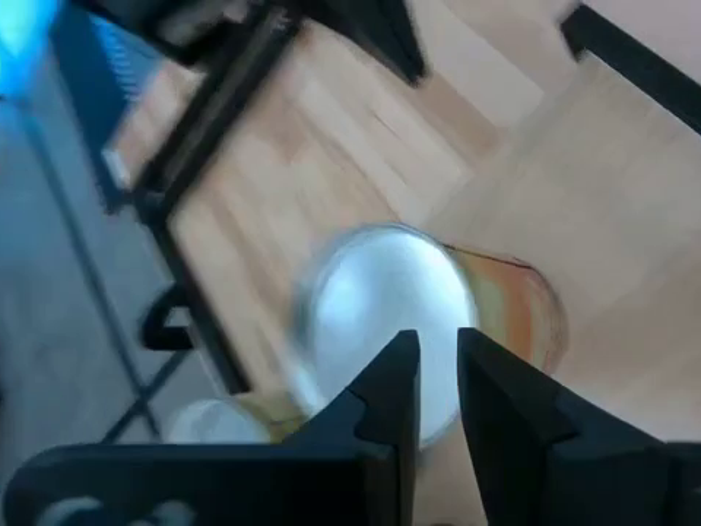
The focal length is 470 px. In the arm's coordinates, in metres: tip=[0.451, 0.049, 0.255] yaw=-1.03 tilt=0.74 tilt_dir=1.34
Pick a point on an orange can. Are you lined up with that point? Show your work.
Orange can: pixel (402, 316)
Spot straight below the gripper: (559, 341)
Offset right in the image ≈ -0.018 m
Offset up in the image ≈ 0.009 m
Image right, in the arm's axes = (cos(yaw), sin(yaw)) = (cos(-1.03), sin(-1.03)) = (0.515, -0.857)
Image up, in the arm's axes = (-sin(yaw), cos(yaw)) = (0.857, 0.515)
Move = offset right · image right + offset up · image up = -0.018 · (0.515, -0.857) + 0.009 · (0.857, 0.515) = (-0.002, 0.020) m
Goal = tip + move = (0.451, 0.049) + (-0.002, 0.020) = (0.449, 0.069) m
Length of the move = √((-0.002)² + 0.020²) = 0.02010 m
Lined up (within 0.02 m)? 0.02010 ≥ 0.02, so no
